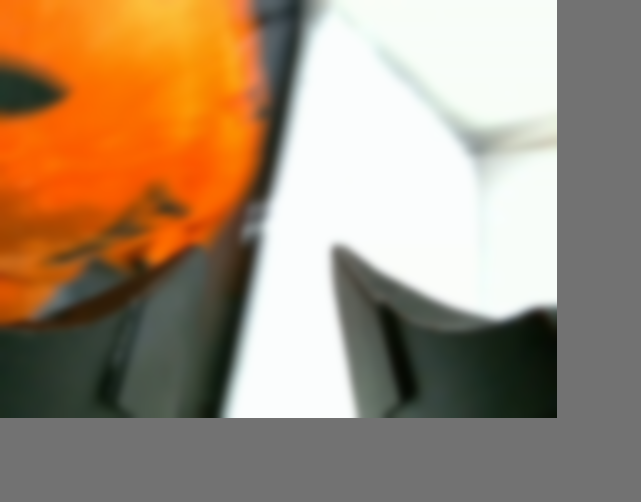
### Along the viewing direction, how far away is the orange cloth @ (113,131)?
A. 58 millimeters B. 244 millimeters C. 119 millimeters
C

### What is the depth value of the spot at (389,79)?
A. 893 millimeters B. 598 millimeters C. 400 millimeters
B

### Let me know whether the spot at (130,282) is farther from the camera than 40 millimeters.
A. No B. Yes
B

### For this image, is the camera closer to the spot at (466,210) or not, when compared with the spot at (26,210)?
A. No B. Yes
A

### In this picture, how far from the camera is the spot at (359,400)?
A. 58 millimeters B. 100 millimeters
B

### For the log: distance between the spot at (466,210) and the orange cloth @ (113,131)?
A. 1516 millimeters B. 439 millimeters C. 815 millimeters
C

